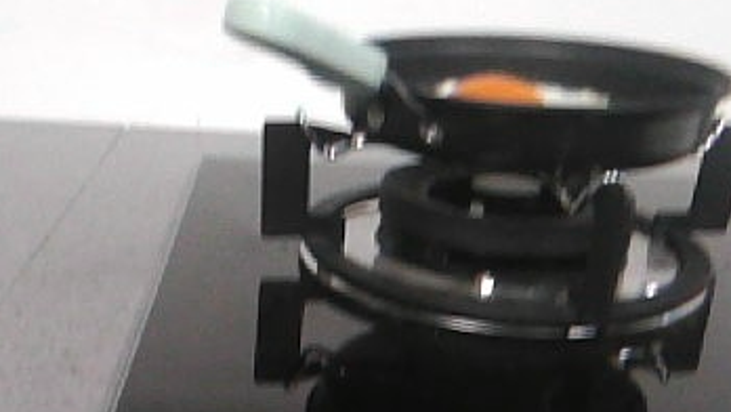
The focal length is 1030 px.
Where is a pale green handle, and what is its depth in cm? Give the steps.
Location: (349, 62)
Edges: (227, 4), (382, 78)
Span in the image = sqrt((382 - 227)**2 + (78 - 4)**2) = 172 px
Actual span ~ 5.9 cm
Distance = focal length * actual span / span in the image = 1030 * 5.9 / 172 = 35.3 cm
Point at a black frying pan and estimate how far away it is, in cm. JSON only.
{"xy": [652, 118], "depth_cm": 36.1}
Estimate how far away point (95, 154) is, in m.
0.631
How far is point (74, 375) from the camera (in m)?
0.353
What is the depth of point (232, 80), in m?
0.698
